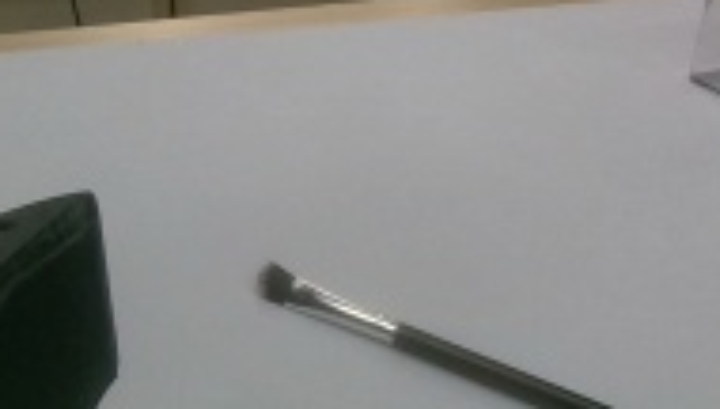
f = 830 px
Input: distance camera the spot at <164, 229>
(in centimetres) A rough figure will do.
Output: 32 centimetres
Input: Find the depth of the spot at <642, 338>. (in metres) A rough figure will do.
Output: 0.27 metres
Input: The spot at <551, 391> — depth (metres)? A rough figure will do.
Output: 0.24 metres
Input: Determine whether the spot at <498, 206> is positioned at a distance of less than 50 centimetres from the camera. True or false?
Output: true
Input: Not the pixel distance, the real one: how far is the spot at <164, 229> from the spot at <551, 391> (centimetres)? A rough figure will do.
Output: 16 centimetres
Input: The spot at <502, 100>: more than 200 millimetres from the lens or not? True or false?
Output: true
